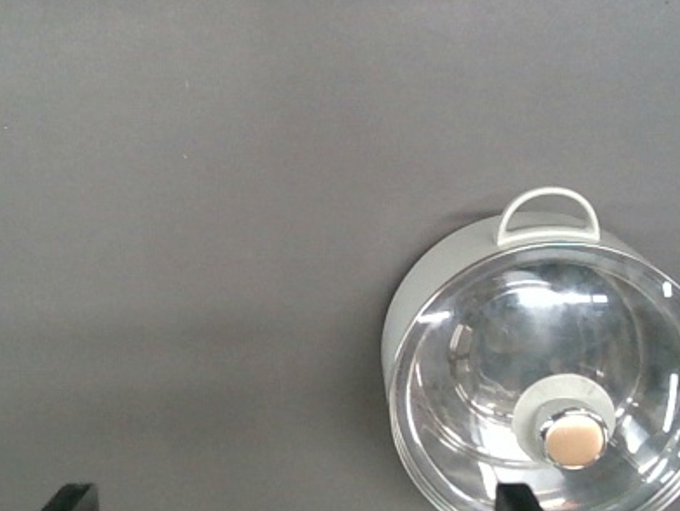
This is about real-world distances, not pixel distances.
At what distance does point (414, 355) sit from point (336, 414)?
0.170 metres

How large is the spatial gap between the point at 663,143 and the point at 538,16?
15.2 cm

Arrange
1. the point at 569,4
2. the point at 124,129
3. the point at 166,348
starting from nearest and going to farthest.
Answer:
the point at 569,4
the point at 124,129
the point at 166,348

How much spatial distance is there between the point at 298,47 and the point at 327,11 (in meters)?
0.038

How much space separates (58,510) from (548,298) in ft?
1.665

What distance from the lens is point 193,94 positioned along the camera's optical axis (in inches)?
22.98

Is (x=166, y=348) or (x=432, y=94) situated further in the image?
(x=166, y=348)

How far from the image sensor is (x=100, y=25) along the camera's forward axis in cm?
57.5

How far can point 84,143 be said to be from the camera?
1.957ft

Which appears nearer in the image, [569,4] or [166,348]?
[569,4]

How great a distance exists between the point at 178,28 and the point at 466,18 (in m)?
0.243

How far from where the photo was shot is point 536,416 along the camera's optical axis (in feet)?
1.476

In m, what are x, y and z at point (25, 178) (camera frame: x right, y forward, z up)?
(-0.286, 0.606, 0.070)

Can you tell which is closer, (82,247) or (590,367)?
(590,367)

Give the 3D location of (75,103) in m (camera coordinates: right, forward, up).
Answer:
(-0.233, 0.589, 0.134)

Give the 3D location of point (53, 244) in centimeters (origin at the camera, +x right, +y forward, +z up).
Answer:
(-26.6, 61.8, 1.0)

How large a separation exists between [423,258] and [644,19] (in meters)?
0.265

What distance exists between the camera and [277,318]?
623 mm

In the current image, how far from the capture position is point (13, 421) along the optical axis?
0.657m

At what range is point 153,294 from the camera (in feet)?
2.046

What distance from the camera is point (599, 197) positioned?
1.927ft

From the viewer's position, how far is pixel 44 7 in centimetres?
57.4

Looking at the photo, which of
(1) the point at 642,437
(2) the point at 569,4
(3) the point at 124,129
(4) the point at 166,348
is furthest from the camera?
(4) the point at 166,348
